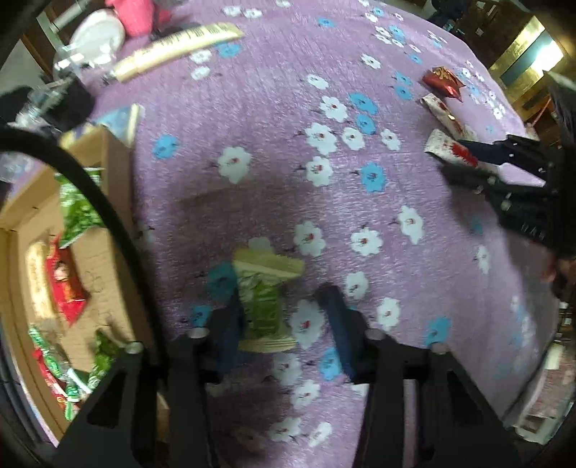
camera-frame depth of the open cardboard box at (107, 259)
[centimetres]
roughly 10.8 centimetres

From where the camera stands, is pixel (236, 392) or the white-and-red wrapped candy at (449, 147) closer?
pixel (236, 392)

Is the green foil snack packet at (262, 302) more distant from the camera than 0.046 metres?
yes

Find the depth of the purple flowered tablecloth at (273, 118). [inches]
roughly 5.5 inches

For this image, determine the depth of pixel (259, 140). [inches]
roughly 5.3 inches

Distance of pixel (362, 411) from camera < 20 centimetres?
yes

